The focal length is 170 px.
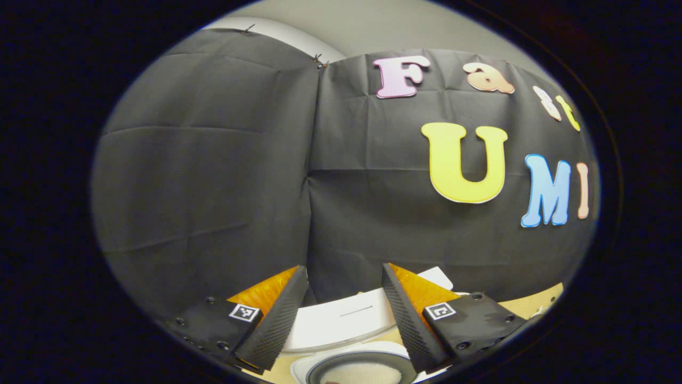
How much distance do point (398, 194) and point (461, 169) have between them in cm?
26.2

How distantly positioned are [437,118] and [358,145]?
0.358m

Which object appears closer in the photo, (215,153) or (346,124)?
(215,153)

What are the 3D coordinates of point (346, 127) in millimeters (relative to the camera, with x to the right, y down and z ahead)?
(21, -338, 721)

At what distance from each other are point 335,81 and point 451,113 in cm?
65.3

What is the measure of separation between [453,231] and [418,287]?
1.803ft

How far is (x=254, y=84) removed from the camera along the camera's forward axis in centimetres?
51.5

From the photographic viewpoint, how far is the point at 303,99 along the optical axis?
0.758 metres

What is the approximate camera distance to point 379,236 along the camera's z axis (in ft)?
2.082

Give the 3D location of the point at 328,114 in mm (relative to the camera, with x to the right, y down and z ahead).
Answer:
(-66, -453, 775)

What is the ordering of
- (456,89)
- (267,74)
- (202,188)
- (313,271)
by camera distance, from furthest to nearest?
(313,271)
(267,74)
(456,89)
(202,188)

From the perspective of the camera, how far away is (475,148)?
0.458m

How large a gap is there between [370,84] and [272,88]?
469 mm

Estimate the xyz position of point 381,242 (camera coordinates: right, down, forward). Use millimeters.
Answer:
(159, 220, 630)

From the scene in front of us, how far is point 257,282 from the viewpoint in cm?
57.9

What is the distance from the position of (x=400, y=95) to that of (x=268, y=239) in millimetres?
906

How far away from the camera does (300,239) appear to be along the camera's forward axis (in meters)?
0.798

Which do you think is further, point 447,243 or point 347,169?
point 347,169

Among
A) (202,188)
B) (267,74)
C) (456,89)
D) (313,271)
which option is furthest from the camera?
(313,271)

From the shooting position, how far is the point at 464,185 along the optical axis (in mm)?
483

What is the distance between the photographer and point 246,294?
0.279ft

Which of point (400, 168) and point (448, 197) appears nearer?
point (448, 197)

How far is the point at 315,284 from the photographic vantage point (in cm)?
79.9
